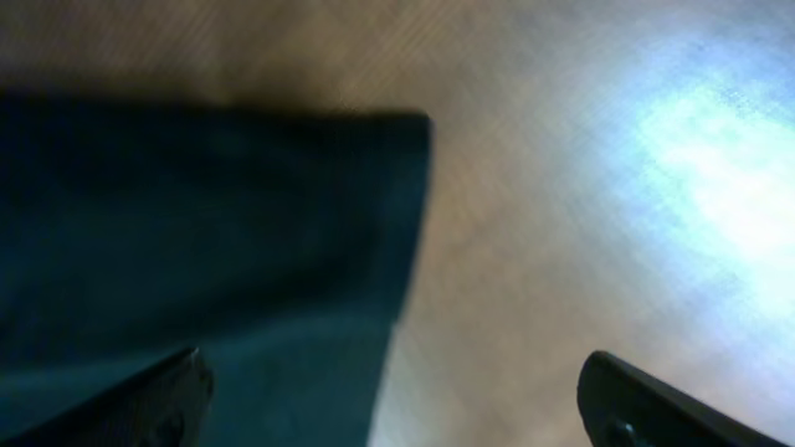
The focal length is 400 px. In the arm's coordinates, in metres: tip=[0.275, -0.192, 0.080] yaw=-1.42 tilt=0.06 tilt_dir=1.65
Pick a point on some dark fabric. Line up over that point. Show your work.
Dark fabric: pixel (208, 227)
Going straight down, the gripper lands at: (406, 216)
Gap right in the picture ~ -0.091 m
Gap up in the picture ~ -0.008 m
Picture right, in the arm's axes = (cos(yaw), sin(yaw)) = (cos(-1.42), sin(-1.42)) = (0.150, -0.989)
Picture up, in the arm's axes = (-sin(yaw), cos(yaw)) = (0.989, 0.150)
Move = gap right * picture right + gap up * picture up = -0.091 * (0.150, -0.989) + (-0.008) * (0.989, 0.150) = (-0.022, 0.089) m
New position = tip + move = (0.275, -0.192) + (-0.022, 0.089) = (0.253, -0.103) m
Length of the move = sqrt((-0.022)**2 + 0.089**2) = 0.092 m
Lined up already (within 0.02 m)? 0.092 >= 0.02, so no
